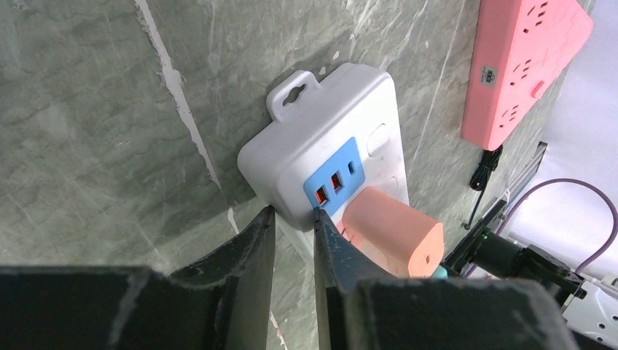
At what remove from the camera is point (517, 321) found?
0.03 m

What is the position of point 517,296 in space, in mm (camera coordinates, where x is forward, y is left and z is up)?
(33, -22, -13)

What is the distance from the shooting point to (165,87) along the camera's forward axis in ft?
0.36

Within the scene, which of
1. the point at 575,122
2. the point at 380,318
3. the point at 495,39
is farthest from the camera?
the point at 575,122

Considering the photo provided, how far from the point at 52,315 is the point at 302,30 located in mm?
133

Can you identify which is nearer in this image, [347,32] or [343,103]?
[343,103]

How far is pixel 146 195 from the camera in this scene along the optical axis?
12.1cm

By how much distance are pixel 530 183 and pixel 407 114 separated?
648 millimetres

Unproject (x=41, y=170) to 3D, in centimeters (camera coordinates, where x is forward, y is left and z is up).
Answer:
(9.5, 8.2, 0.2)

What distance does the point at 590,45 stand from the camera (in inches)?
19.96

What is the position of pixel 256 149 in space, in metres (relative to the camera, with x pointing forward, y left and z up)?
(0.136, 0.022, 0.012)

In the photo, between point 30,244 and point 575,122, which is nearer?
point 30,244

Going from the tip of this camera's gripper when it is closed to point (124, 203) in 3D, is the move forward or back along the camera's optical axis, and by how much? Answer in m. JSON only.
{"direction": "back", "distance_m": 0.033}

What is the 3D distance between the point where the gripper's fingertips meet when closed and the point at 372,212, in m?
0.04

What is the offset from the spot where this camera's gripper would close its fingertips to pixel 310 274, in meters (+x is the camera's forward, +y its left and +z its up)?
(0.078, -0.007, -0.053)

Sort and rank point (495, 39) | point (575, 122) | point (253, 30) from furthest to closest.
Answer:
1. point (575, 122)
2. point (495, 39)
3. point (253, 30)

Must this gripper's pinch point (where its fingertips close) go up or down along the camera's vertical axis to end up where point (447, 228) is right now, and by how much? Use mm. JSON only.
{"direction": "down", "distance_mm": 51}

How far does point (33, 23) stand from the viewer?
0.266ft

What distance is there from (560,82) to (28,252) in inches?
26.45

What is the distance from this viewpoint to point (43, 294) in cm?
3.3

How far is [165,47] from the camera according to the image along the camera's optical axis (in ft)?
0.34

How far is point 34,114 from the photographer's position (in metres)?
0.09

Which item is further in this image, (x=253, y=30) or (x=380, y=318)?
(x=253, y=30)

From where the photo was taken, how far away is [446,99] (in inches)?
10.12

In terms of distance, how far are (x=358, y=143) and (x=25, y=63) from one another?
0.12 metres

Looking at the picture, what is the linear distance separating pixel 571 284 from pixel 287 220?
47.4 cm

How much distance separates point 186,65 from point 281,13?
0.04 meters
